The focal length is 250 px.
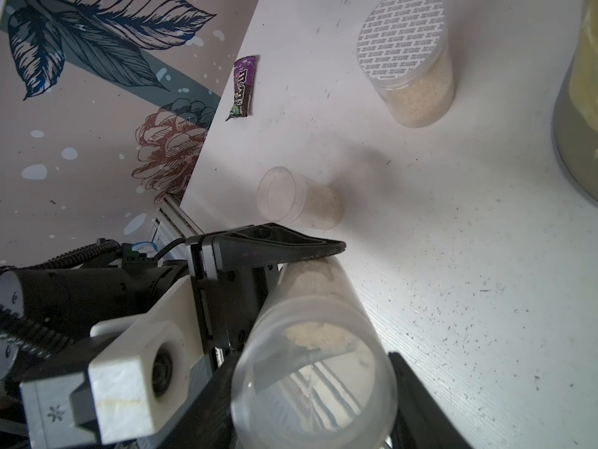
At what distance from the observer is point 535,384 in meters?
0.242

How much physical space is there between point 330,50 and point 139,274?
421 mm

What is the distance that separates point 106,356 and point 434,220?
0.326 meters

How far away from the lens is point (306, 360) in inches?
3.39

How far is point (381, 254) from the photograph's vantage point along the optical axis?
344 millimetres

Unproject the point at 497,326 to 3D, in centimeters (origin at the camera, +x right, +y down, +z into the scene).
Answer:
(21.9, 10.5, 26.3)

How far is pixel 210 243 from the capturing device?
16.6cm

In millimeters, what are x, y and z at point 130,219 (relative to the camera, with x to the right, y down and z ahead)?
(-420, -11, 660)

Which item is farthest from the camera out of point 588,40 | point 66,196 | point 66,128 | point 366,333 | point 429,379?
point 66,196

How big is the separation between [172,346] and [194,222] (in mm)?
525

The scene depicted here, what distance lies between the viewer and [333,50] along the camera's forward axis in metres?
0.420

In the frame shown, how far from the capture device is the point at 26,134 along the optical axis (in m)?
0.471

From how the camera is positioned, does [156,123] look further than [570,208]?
Yes

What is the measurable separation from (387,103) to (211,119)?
1.702 ft

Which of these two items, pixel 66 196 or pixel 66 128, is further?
pixel 66 196

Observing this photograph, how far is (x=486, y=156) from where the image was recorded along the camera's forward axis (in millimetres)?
282

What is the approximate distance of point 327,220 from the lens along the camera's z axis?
14.00 inches
